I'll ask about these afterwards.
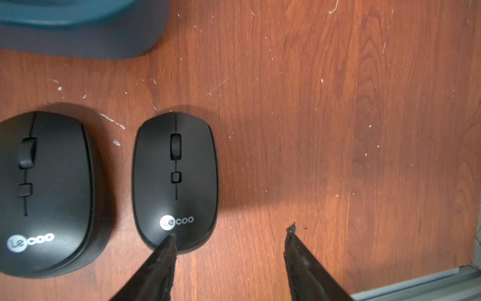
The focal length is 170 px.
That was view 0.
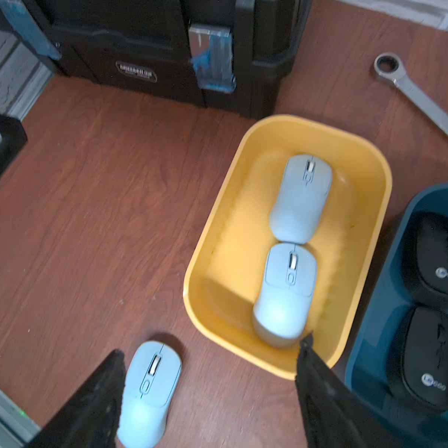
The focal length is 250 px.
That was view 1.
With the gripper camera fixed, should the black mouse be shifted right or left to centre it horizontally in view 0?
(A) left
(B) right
B
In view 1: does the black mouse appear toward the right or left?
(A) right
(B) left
A
